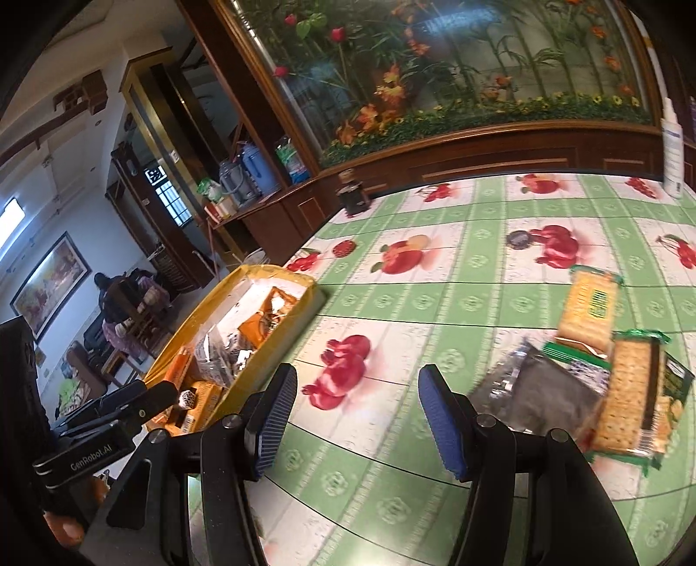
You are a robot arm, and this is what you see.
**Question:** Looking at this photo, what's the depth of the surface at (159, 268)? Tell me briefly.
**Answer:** Around 354.0 centimetres.

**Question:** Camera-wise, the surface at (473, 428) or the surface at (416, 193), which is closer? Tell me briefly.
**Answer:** The closer one is the surface at (473, 428).

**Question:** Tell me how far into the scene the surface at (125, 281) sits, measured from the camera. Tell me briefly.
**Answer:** Approximately 212.3 centimetres.

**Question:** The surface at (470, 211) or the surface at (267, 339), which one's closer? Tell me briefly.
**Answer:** The surface at (267, 339) is closest.

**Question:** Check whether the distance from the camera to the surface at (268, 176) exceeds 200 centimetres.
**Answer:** No.

